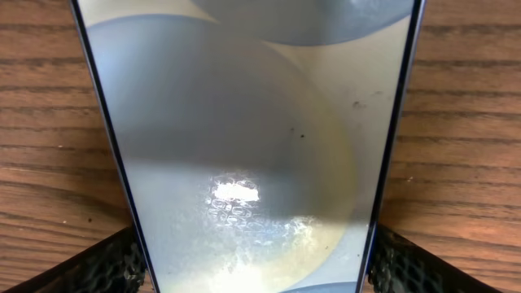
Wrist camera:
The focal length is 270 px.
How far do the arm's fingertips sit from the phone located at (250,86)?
2.2 inches.
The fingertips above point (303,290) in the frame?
Yes.
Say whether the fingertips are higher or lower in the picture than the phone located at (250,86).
Lower.
